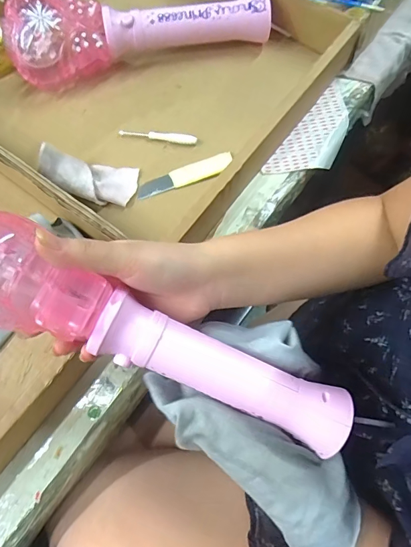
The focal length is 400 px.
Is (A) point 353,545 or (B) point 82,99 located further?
(B) point 82,99

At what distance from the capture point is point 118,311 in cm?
25.5

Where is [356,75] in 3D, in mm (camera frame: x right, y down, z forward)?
(175, -229, 463)

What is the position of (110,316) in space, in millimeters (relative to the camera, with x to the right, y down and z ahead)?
(-59, 27, 250)

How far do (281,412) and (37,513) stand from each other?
22.2 cm

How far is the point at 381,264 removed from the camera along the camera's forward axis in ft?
1.12

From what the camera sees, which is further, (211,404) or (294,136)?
(294,136)

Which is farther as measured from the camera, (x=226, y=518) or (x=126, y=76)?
(x=126, y=76)

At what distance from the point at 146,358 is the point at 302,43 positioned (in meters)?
0.42

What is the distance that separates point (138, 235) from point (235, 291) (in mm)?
150

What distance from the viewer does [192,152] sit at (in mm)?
428

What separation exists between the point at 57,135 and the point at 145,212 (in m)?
0.14

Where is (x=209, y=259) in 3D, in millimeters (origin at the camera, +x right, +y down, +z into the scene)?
(3, -10, 281)

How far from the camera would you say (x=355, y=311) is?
0.39m

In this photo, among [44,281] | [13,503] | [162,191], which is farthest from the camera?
[162,191]

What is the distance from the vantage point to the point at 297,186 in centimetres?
43.4

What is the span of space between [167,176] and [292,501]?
310 mm

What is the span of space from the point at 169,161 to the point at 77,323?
0.24m

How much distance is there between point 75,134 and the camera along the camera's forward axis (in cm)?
44.3

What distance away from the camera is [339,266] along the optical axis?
12.86 inches

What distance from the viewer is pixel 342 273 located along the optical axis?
331 millimetres

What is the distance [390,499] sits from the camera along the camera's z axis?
0.30m

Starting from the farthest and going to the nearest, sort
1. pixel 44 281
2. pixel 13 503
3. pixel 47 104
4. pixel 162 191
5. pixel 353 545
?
pixel 47 104 > pixel 162 191 > pixel 13 503 > pixel 353 545 > pixel 44 281
